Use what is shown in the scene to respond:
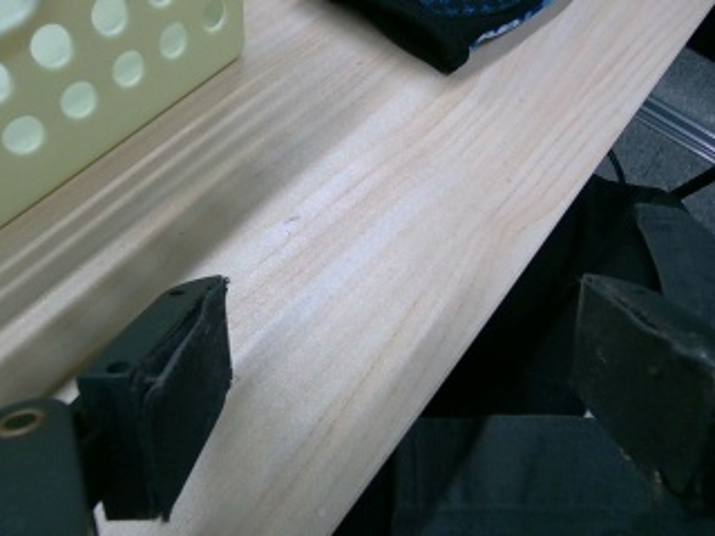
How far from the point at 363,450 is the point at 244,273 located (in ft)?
0.175

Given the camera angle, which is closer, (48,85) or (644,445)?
(644,445)

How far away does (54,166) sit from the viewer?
125 mm

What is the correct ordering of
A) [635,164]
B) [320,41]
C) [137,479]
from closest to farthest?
1. [137,479]
2. [320,41]
3. [635,164]

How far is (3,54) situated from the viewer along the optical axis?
97 mm

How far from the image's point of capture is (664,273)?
9.39 inches

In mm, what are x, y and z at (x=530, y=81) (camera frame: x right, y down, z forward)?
(63, -68, 175)

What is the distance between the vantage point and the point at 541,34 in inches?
7.39

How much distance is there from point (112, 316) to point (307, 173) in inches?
2.57

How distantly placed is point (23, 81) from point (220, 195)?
5.1 centimetres

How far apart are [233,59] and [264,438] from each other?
0.118 metres

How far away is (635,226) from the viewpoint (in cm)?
24.9

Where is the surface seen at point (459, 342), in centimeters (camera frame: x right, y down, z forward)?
(2.7, 2.0, 12.6)

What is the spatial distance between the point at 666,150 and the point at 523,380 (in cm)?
126.3

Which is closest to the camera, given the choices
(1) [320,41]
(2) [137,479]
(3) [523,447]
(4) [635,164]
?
(2) [137,479]

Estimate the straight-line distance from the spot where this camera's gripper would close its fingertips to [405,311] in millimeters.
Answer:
16

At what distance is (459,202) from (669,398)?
8.7 cm

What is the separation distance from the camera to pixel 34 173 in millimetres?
121

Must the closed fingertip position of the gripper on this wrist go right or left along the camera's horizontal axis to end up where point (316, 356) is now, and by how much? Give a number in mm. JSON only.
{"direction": "left", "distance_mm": 21}

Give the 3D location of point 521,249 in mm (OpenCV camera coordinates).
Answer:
(48, -6, 142)

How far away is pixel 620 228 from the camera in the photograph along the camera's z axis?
0.252 metres

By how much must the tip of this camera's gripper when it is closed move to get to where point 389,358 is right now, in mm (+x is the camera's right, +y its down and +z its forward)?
(-3, 15, 9)

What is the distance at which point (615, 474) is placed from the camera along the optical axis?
19.4 centimetres

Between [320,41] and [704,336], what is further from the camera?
[320,41]

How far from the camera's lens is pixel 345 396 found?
116 mm

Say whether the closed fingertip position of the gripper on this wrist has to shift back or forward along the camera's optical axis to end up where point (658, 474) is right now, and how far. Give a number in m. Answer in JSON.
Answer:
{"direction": "back", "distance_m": 0.042}
